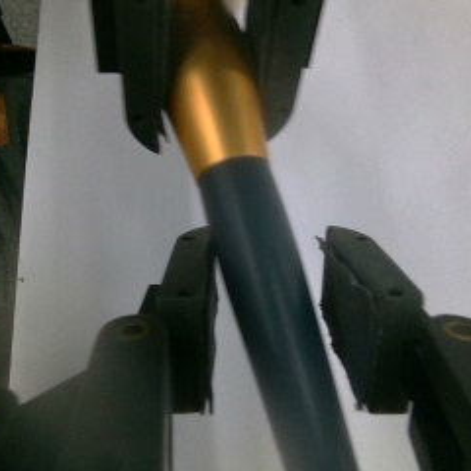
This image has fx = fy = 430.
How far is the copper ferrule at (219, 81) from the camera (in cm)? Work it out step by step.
Actual span ≈ 1.9 cm
Endpoints: (171, 92), (252, 74)
Apparent span = √((252 − 171)² + (92 − 74)²) = 83 px
Depth = focal length × actual span / apparent span = 430 × 1.9 / 83 = 9.8 cm
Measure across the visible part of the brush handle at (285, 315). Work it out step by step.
Actual span ≈ 1.3 cm
Endpoints: (242, 330), (313, 307)
Apparent span = √((313 − 242)² + (330 − 307)²) = 75 px
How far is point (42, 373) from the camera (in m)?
0.177
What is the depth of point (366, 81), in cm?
20.5
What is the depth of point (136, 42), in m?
0.086
